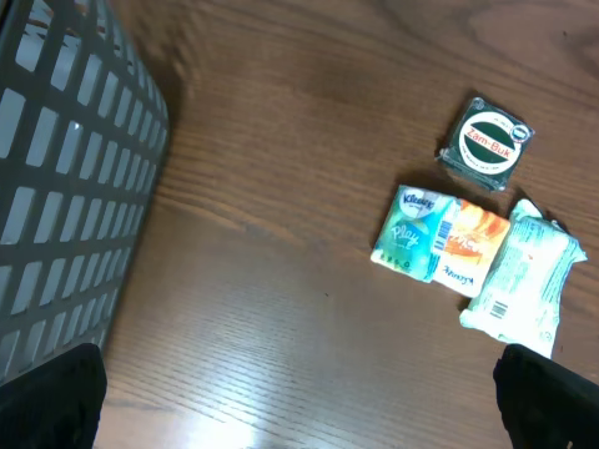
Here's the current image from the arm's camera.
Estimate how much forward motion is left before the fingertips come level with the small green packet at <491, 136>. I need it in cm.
28.5 centimetres
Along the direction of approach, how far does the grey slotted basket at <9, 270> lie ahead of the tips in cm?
8.7 centimetres
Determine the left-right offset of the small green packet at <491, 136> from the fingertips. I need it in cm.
17.3 centimetres to the right
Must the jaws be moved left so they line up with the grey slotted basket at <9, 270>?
Yes
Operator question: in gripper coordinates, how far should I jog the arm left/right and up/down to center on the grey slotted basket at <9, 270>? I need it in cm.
13.3 centimetres to the left, 2.9 centimetres down
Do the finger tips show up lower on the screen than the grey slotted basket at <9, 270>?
Yes
